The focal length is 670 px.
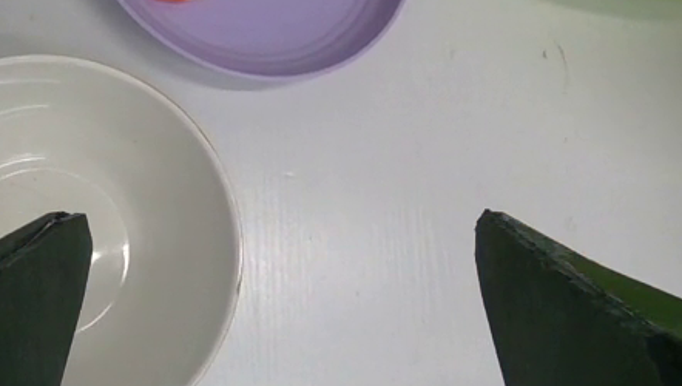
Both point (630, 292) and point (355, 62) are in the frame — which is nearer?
point (630, 292)

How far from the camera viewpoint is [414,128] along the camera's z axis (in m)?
0.414

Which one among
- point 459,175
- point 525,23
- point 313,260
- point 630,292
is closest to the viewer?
point 630,292

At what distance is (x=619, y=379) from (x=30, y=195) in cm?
27.1

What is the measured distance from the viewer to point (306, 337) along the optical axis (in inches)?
14.56

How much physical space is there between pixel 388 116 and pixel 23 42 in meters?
0.208

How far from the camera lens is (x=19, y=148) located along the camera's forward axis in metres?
0.278

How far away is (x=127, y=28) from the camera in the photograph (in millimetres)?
340

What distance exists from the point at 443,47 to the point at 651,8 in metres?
0.201

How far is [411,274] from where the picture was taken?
1.322 ft

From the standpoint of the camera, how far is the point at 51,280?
0.404 feet

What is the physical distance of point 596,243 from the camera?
47.0 cm

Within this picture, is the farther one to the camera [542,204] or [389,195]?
[542,204]

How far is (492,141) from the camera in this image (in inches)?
17.33

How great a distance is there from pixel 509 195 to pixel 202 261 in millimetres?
220

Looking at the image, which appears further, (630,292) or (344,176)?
(344,176)

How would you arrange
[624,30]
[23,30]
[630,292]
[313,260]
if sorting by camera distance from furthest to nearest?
1. [624,30]
2. [313,260]
3. [23,30]
4. [630,292]

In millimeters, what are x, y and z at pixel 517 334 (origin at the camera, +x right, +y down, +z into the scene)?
(32, 25, 126)

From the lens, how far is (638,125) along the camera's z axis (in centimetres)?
50.1

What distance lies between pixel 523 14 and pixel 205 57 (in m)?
0.236

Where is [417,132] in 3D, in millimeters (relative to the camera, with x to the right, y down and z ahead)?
(46, -38, 415)

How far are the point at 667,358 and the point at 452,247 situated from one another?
1.121 feet

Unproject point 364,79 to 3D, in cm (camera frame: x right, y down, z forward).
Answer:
(1.4, -6.8, 40.2)
